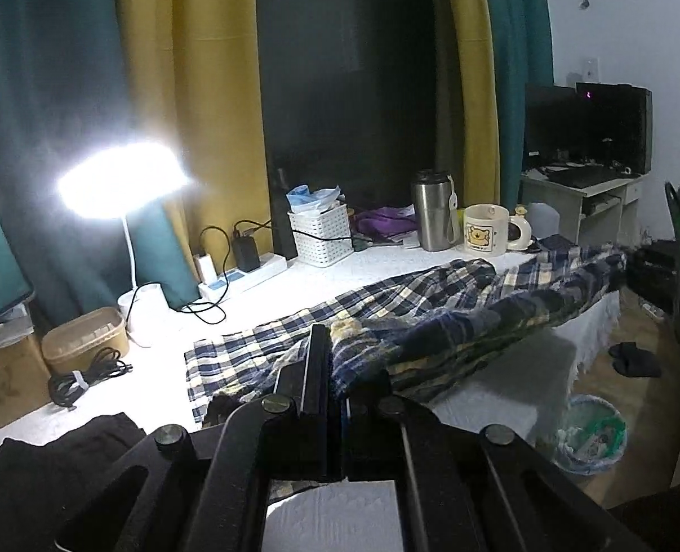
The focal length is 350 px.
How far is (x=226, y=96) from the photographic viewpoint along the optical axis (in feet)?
1.787

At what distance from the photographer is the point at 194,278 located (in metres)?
0.645

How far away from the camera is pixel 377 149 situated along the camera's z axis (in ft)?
3.019

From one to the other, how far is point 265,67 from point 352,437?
0.784 m

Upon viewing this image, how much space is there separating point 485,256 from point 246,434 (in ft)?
2.209

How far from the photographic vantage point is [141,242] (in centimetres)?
51.9

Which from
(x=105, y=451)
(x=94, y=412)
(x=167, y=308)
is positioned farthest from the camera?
(x=167, y=308)

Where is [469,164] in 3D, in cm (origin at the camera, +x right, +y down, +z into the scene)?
(38.3, -32.2, 93.2)

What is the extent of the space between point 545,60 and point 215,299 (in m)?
1.693

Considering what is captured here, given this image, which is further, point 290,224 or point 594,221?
point 594,221

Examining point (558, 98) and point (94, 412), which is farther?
point (558, 98)

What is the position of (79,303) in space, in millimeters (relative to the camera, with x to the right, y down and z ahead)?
(-475, 60, 504)

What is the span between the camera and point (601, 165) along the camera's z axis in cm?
136.6

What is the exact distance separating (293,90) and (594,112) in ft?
5.508

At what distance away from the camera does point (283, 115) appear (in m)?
0.719

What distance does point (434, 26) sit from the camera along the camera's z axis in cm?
81.5

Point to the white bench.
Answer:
(381, 270)

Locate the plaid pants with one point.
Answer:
(448, 319)

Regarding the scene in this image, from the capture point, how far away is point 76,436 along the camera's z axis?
0.303 metres
